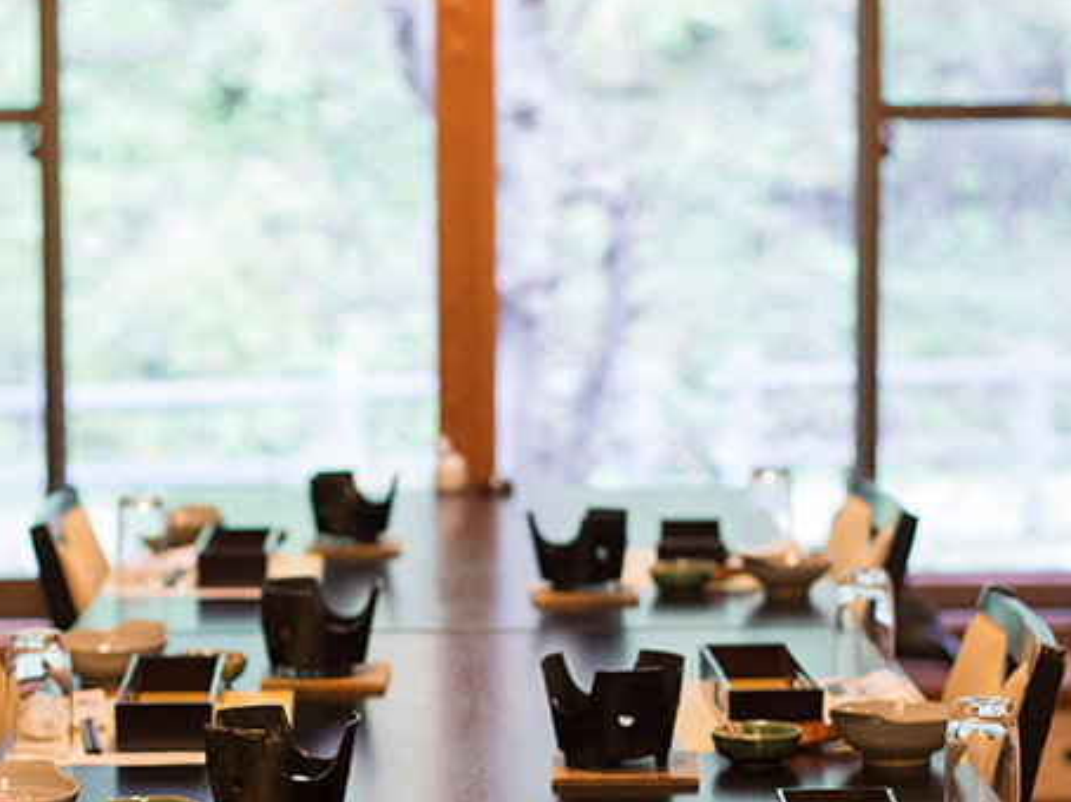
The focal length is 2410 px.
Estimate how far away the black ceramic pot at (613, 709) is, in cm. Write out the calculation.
Endpoints: (544, 680), (682, 680)
Physical size ≈ 15.3 cm
Apparent size = 682 - 544 = 138 px
Distance from the camera = focal length × physical size / apparent size = 2410 × 15.3 / 138 = 267.2 cm
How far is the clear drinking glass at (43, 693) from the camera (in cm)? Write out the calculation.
Endpoints: (39, 629), (39, 755)
Physical size ≈ 15.0 cm
Apparent size = 755 - 629 = 126 px
Distance from the camera = focal length × physical size / apparent size = 2410 × 15.0 / 126 = 286.9 cm
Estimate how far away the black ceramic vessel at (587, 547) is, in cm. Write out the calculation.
Endpoints: (531, 538), (626, 538)
Physical size ≈ 15.2 cm
Apparent size = 626 - 531 = 95 px
Distance from the camera = focal length × physical size / apparent size = 2410 × 15.2 / 95 = 385.6 cm
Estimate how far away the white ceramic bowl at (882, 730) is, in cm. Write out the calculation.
Endpoints: (831, 718), (947, 720)
Physical size ≈ 13.0 cm
Apparent size = √((947 - 831)² + (720 - 718)²) = 116 px
Distance from the camera = focal length × physical size / apparent size = 2410 × 13.0 / 116 = 270.1 cm
